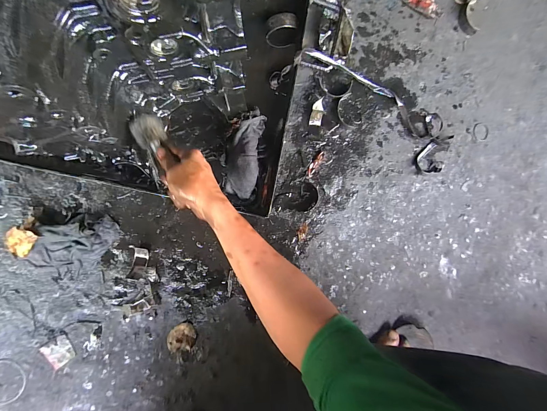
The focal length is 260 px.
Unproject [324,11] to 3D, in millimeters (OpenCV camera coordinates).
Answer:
(104, -393, 535)

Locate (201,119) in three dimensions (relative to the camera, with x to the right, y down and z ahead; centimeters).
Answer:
(-17.5, -20.8, 64.4)

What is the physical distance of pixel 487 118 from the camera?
608 mm

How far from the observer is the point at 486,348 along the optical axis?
1.998 feet

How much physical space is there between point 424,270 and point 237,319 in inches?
16.38

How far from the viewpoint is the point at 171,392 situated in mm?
507

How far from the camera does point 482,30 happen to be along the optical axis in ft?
2.01

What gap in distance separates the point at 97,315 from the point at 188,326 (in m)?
0.17

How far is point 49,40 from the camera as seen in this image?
24.3cm

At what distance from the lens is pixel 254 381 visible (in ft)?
1.74

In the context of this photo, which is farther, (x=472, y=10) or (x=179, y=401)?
(x=472, y=10)

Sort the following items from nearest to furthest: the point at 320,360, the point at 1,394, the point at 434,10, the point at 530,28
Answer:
the point at 320,360, the point at 1,394, the point at 434,10, the point at 530,28

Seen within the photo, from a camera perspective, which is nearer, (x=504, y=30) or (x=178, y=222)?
(x=178, y=222)

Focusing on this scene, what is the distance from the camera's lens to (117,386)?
0.49m

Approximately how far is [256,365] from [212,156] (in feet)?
1.39

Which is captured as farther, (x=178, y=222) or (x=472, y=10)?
(x=472, y=10)

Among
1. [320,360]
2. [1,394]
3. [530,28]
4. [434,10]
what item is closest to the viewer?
[320,360]

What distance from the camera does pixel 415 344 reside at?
55.6cm

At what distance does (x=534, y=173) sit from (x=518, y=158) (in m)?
0.05

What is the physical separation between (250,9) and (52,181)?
496 mm

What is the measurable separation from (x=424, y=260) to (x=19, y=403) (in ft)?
2.72

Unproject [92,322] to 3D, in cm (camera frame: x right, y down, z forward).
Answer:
(-33.5, 21.7, 49.0)

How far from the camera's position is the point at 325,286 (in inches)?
21.60
